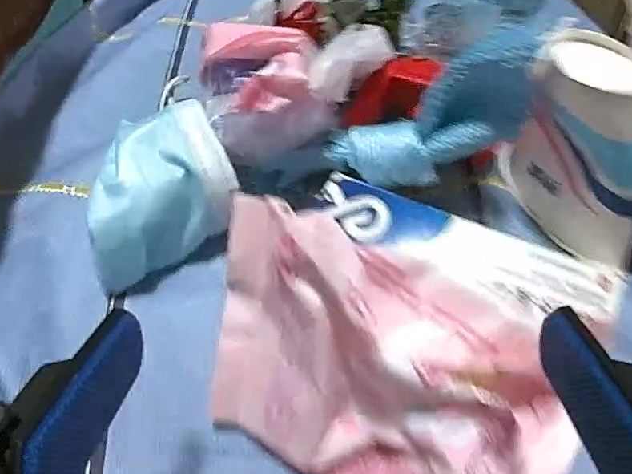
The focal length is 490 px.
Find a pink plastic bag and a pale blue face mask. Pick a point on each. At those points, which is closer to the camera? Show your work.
Pink plastic bag: at (376, 366), depth ≈ 13.2 cm
Pale blue face mask: at (159, 196), depth ≈ 18.6 cm
Comparison: 13.2 < 18.6
Closer: pink plastic bag
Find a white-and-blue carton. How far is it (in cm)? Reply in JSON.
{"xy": [462, 244], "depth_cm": 19.0}
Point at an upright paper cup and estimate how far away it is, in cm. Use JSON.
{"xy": [590, 139], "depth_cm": 17.3}
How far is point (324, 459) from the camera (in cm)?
14.1
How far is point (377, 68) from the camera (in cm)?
23.5
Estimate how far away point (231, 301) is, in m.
0.156
